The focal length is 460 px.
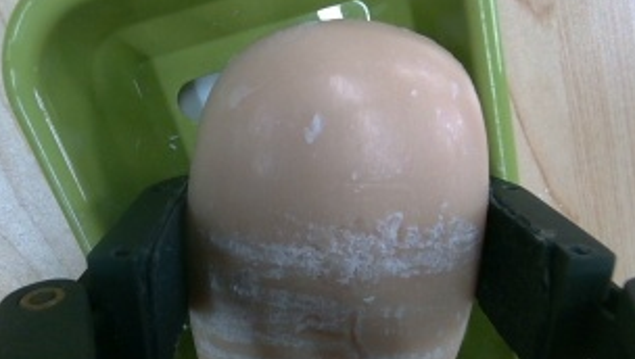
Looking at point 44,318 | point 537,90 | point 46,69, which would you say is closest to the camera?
point 44,318

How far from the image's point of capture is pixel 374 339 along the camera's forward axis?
7.4 centimetres

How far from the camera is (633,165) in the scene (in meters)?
0.15

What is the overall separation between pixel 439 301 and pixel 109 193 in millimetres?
66

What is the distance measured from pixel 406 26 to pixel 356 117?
2.06 inches

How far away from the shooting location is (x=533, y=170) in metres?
0.14

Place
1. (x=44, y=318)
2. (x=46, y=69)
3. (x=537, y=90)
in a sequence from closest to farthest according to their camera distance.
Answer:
(x=44, y=318) → (x=46, y=69) → (x=537, y=90)

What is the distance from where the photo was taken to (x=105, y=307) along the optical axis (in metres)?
0.07

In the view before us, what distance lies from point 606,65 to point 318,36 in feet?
0.36

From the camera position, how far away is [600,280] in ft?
0.23

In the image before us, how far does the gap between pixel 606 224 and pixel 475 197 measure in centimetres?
10.3

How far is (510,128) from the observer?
0.10 metres

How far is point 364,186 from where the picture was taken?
0.223 feet

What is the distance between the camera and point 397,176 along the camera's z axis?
6.9 centimetres

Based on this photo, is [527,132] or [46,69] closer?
[46,69]

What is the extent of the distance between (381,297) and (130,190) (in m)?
0.05

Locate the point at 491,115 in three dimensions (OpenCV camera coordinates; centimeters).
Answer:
(3.6, -1.3, 9.7)

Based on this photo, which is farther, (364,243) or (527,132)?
(527,132)

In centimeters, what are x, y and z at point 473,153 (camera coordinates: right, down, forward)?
(2.6, -0.4, 7.7)

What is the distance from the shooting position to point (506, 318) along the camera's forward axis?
0.268ft

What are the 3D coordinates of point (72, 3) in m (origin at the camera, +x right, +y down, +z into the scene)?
(-0.042, -0.030, 0.077)
